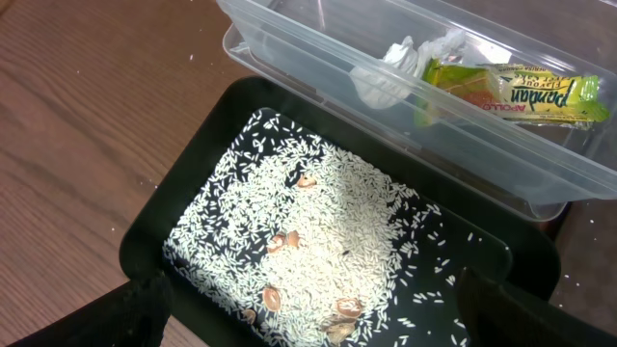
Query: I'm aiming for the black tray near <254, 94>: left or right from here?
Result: left
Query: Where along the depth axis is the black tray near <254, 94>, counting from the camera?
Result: about 272 mm
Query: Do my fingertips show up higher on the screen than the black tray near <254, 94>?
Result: no
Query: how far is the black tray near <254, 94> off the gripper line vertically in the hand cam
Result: 14 mm up
